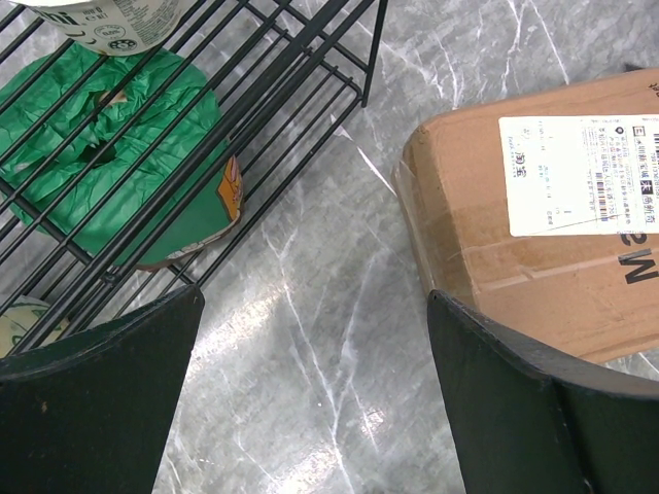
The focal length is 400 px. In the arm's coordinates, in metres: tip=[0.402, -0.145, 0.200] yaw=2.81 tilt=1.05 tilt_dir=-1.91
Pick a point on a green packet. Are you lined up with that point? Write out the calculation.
Green packet: at (211, 213)
Spot straight below the gripper: (317, 308)
Offset right in the picture ≈ -0.070 m
Offset up in the picture ≈ 0.058 m
Picture right, in the arm's axes = (cos(yaw), sin(yaw)) = (cos(2.81), sin(2.81)) = (-0.946, 0.326)
Picture up, in the arm's axes = (-sin(yaw), cos(yaw)) = (-0.326, -0.946)
Move = offset right · picture right + offset up · picture up = -0.070 · (-0.946, 0.326) + 0.058 · (-0.326, -0.946) = (0.047, -0.078) m
Target = tip + move = (0.402, -0.145) + (0.047, -0.078) = (0.449, -0.223) m
Distance to move = √(0.047² + (-0.078)²) = 0.091 m
Lined up (within 0.02 m)? 0.091 ≥ 0.02, so no
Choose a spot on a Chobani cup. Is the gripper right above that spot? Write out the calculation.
Chobani cup: at (119, 28)
Spot straight below the gripper: (317, 308)
Offset right in the picture ≈ -0.088 m
Offset up in the picture ≈ 0.117 m
Picture right, in the arm's axes = (cos(yaw), sin(yaw)) = (cos(2.81), sin(2.81)) = (-0.946, 0.326)
Picture up, in the arm's axes = (-sin(yaw), cos(yaw)) = (-0.326, -0.946)
Move = offset right · picture right + offset up · picture up = -0.088 · (-0.946, 0.326) + 0.117 · (-0.326, -0.946) = (0.045, -0.139) m
Target = tip + move = (0.402, -0.145) + (0.045, -0.139) = (0.447, -0.284) m
Distance to move = √(0.045² + (-0.139)²) = 0.146 m
Lined up (within 0.02 m)? 0.146 ≥ 0.02, so no
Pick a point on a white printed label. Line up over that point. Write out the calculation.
White printed label: at (582, 174)
Spot straight below the gripper: (317, 308)
Offset right in the picture ≈ 0.160 m
Offset up in the picture ≈ 0.081 m
Picture right, in the arm's axes = (cos(yaw), sin(yaw)) = (cos(2.81), sin(2.81)) = (-0.946, 0.326)
Picture up, in the arm's axes = (-sin(yaw), cos(yaw)) = (-0.326, -0.946)
Move = offset right · picture right + offset up · picture up = 0.160 · (-0.946, 0.326) + 0.081 · (-0.326, -0.946) = (-0.178, -0.024) m
Target = tip + move = (0.402, -0.145) + (-0.178, -0.024) = (0.224, -0.169) m
Distance to move = √((-0.178)² + (-0.024)²) = 0.180 m
Lined up before moving (within 0.02 m)? 0.180 ≥ 0.02, so no
